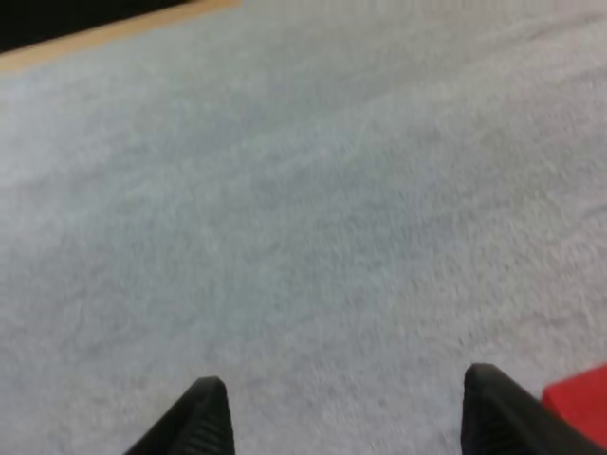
Operator: How far does the surface at (557, 60) lie from the point of view of this shot? A rough figure will do.
Robot: Along the camera's viewing axis, the surface at (557, 60) is 57cm out.
Operator: How far off is the surface at (203, 263) from whoever took this picture? A rough figure will do.
Robot: From the lens, the surface at (203, 263) is about 45cm away.
Operator: distance camera the surface at (365, 324)
A rough figure will do.
Robot: The image puts the surface at (365, 324) at a depth of 40cm.
